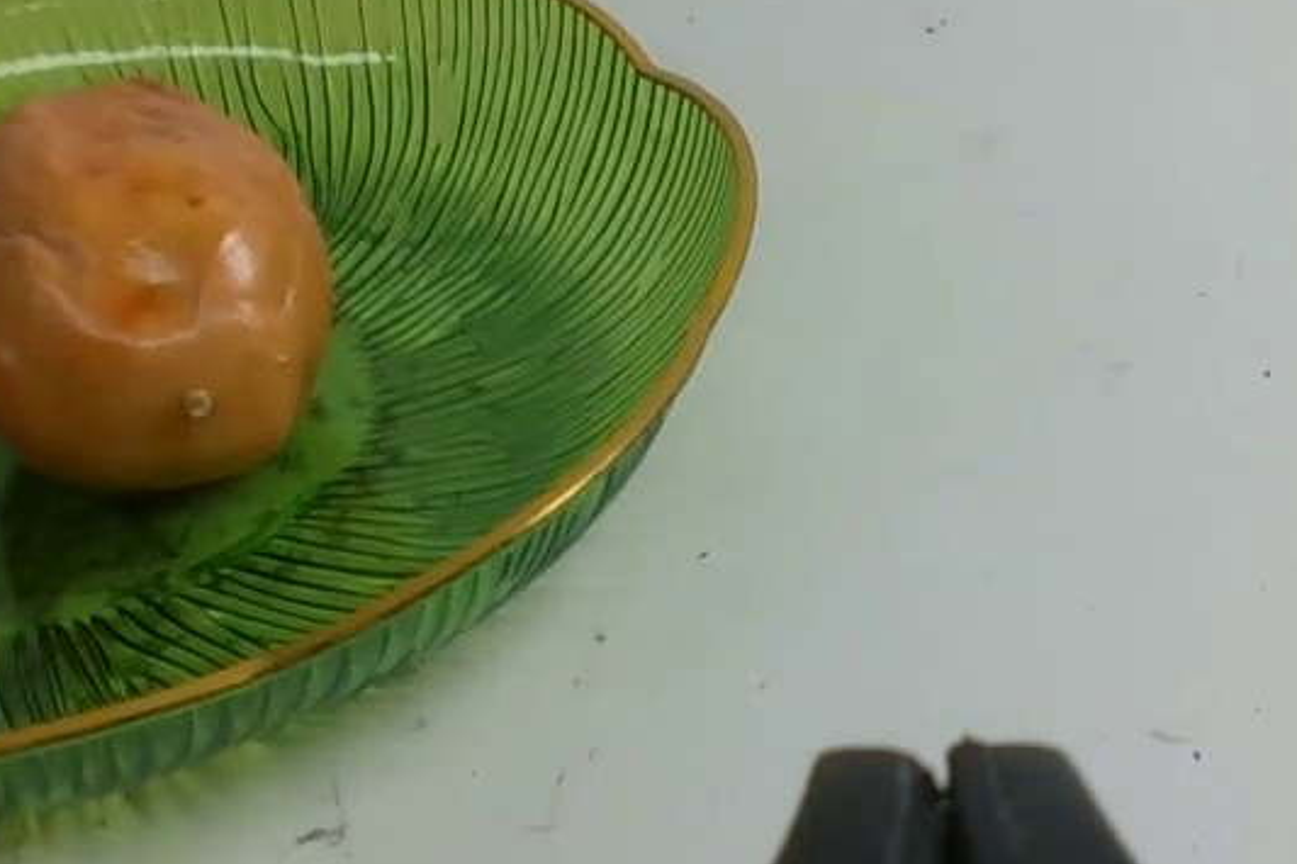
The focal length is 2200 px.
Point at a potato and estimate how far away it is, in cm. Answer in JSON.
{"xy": [125, 283], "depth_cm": 35.3}
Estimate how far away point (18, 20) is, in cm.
46.9
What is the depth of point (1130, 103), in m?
0.493
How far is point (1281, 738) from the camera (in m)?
0.328
